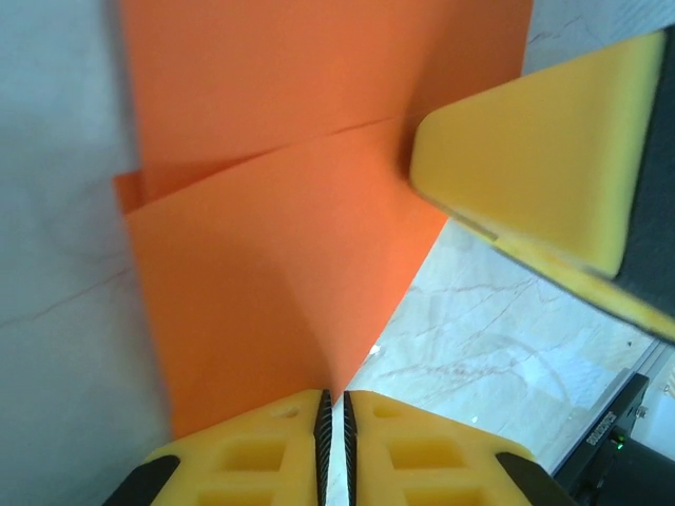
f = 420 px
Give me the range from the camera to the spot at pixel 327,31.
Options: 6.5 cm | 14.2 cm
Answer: 6.5 cm
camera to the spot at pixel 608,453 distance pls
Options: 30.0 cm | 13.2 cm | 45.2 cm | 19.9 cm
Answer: 30.0 cm
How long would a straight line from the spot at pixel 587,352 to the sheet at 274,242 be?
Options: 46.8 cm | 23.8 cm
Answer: 23.8 cm
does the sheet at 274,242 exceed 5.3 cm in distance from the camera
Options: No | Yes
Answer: Yes
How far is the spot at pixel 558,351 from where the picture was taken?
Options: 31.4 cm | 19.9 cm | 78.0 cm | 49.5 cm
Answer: 19.9 cm
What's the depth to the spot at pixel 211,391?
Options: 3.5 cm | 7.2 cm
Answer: 7.2 cm
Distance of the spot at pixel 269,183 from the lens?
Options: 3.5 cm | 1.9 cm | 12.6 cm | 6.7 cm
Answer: 6.7 cm
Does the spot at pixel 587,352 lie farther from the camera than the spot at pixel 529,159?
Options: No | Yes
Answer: Yes
